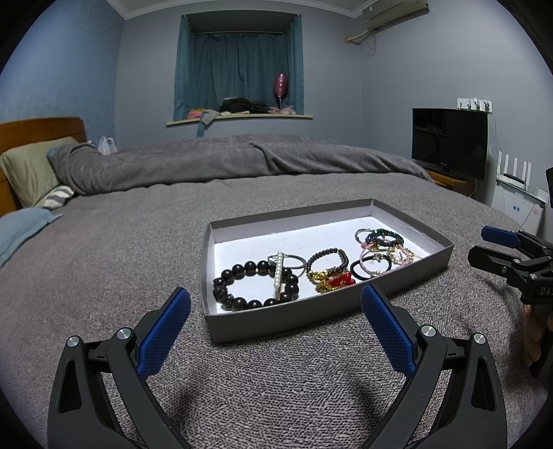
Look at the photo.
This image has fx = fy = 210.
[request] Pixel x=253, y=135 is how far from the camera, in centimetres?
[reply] 125.0 centimetres.
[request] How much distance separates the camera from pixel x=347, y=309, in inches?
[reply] 6.8 inches.
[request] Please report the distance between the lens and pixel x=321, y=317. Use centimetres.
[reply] 16.5 centimetres.
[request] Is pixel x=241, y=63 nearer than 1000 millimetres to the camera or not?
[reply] No.
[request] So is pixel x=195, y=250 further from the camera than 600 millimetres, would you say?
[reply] No.
